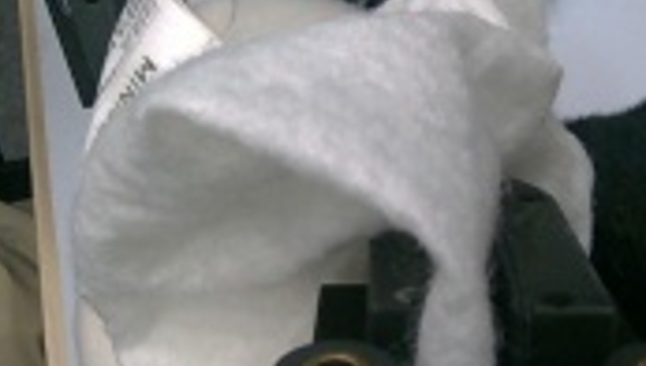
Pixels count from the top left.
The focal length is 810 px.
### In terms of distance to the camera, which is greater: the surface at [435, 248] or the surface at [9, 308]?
The surface at [9, 308]

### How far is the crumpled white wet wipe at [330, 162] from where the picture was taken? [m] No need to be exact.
Around 0.08 m

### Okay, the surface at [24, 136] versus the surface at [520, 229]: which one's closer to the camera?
The surface at [520, 229]

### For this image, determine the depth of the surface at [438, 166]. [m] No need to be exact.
Around 0.08 m

